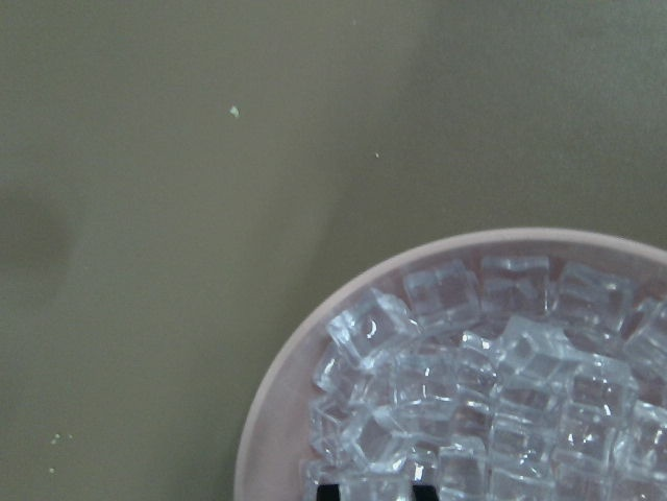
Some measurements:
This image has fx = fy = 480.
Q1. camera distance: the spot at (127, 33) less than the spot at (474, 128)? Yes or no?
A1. No

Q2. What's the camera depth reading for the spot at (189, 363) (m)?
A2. 0.288 meters

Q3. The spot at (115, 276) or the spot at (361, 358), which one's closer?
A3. The spot at (361, 358)

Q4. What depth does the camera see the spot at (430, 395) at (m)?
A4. 0.199 meters

